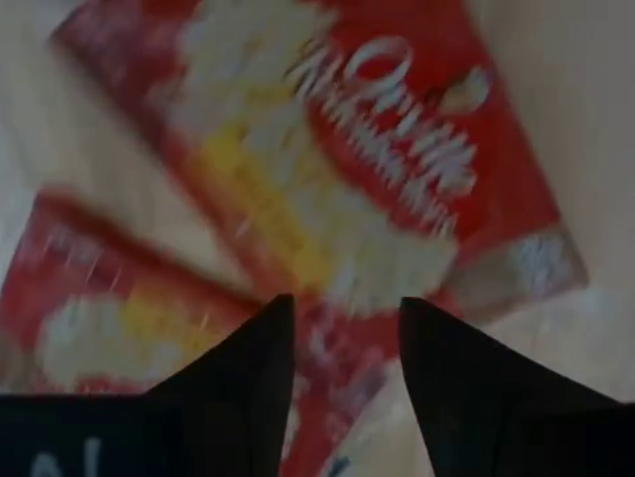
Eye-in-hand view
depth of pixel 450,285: 144 millimetres
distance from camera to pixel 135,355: 178 millimetres
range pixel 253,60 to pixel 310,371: 116 millimetres
